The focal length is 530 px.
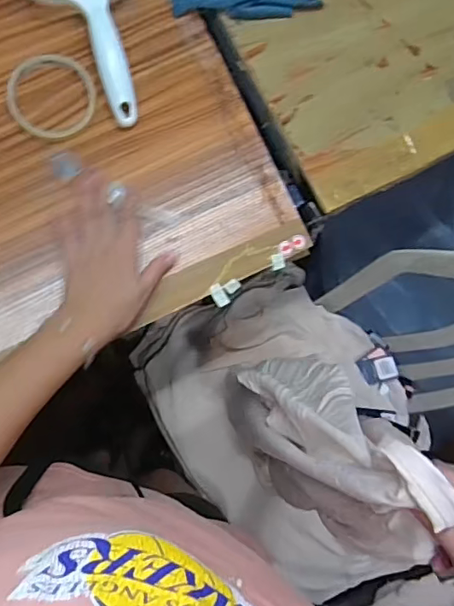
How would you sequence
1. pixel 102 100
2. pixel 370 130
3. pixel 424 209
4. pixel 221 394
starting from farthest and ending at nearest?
1. pixel 424 209
2. pixel 221 394
3. pixel 370 130
4. pixel 102 100

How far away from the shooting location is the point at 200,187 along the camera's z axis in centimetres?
55.5

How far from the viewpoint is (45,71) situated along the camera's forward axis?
1.747ft

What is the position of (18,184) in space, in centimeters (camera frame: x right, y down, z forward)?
(-20.7, -11.7, 51.4)

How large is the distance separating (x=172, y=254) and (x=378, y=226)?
777 millimetres

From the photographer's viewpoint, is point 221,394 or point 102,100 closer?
point 102,100

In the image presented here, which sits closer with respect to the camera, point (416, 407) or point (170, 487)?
point (170, 487)

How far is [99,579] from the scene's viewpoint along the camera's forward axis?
0.710 ft

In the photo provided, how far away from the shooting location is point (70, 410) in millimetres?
1234

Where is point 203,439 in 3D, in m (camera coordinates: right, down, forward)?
(-0.043, 0.237, 0.917)

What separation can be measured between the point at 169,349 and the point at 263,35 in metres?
0.53

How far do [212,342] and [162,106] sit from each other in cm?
45.9

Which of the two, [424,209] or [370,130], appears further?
[424,209]

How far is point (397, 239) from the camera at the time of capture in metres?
1.18

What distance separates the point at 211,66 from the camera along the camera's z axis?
571mm

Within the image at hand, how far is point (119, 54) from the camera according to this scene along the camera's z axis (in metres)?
0.52

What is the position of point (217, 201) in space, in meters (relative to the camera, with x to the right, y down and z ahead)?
(-0.012, -0.104, 0.559)

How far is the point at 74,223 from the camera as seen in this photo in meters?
0.50

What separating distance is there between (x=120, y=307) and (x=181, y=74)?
25.9cm

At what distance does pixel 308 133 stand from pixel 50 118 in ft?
0.87

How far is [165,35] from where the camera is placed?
56.6 cm

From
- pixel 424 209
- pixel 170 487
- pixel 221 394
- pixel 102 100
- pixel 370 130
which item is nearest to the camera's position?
pixel 102 100

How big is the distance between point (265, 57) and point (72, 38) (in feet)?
0.66
